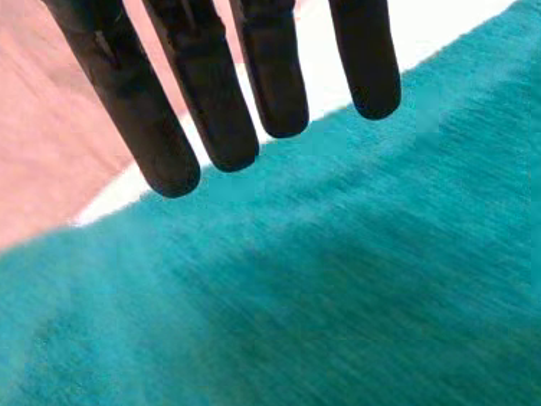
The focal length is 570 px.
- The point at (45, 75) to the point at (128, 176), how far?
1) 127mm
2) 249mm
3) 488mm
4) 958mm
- 1)
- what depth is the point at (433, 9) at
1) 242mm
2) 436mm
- 2)
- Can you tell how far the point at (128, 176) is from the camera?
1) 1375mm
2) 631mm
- 2)
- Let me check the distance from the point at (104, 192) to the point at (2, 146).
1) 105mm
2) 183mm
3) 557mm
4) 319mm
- 1)
